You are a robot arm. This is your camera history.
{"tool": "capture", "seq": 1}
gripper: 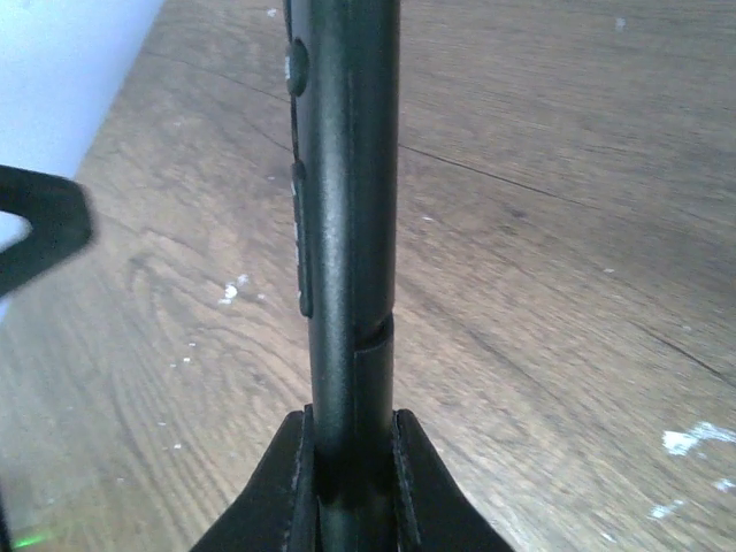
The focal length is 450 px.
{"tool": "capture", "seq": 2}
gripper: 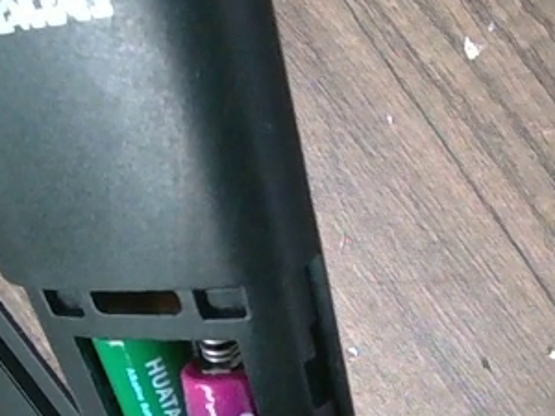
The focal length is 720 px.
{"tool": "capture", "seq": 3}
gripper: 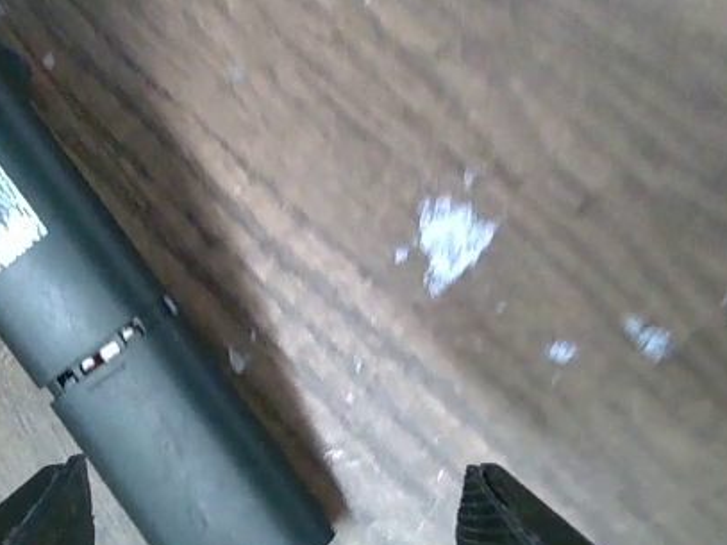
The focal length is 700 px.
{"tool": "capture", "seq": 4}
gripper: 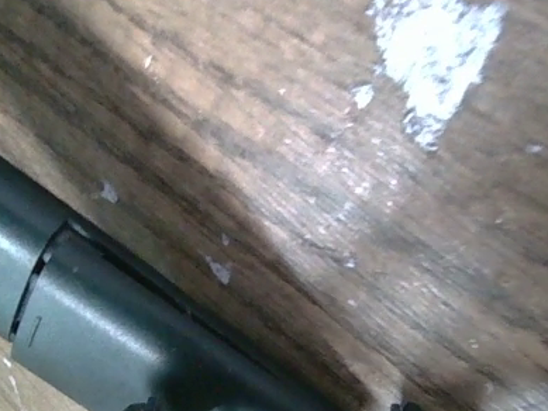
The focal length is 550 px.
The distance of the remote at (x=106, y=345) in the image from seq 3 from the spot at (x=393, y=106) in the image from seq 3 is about 8.3 cm.
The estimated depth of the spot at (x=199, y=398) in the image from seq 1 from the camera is 32.0 cm.
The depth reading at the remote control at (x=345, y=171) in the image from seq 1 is 5.3 cm.
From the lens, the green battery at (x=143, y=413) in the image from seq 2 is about 8.4 cm away.
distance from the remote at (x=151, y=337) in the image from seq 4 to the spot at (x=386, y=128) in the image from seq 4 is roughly 5.2 cm
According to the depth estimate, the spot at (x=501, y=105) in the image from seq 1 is 24.3 cm from the camera.
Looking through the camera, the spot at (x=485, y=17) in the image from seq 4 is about 6.6 cm away.
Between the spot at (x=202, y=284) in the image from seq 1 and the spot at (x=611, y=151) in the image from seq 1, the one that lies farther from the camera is the spot at (x=202, y=284) in the image from seq 1.
